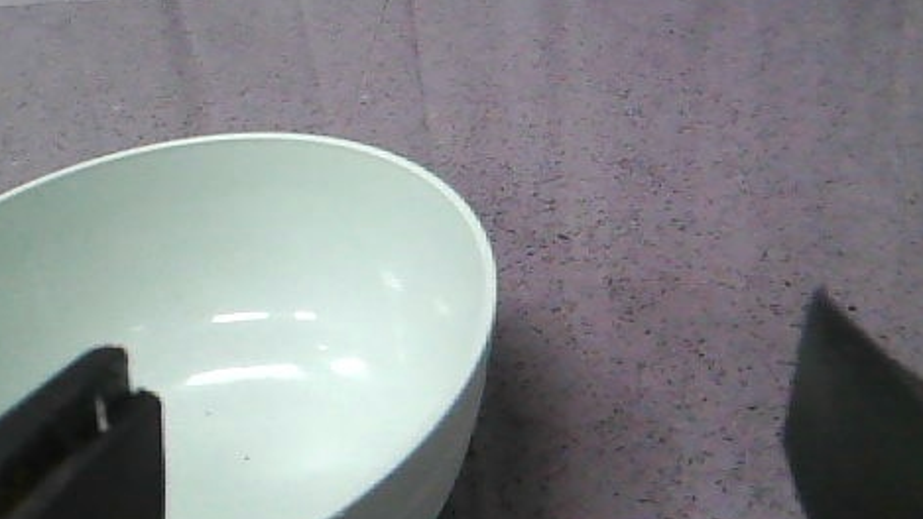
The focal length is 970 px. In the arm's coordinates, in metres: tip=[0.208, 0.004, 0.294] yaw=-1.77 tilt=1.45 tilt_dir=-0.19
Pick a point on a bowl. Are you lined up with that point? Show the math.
Bowl: pixel (290, 284)
Spot straight below the gripper: below the image
Offset right in the image: about -0.082 m
Offset up in the image: about 0.218 m
Image right, in the arm's axes = (cos(yaw), sin(yaw)) = (cos(-1.77), sin(-1.77)) = (-0.198, -0.980)
Image up, in the arm's axes = (-sin(yaw), cos(yaw)) = (0.980, -0.198)
Move = offset right * image right + offset up * image up = -0.082 * (-0.198, -0.980) + 0.218 * (0.980, -0.198) = (0.230, 0.037) m
Goal = tip + move = (0.208, 0.004) + (0.230, 0.037) = (0.438, 0.041) m
Distance to move = sqrt(0.230^2 + 0.037^2) = 0.233 m
Lined up (within 0.02 m)? 0.233 >= 0.02, so no
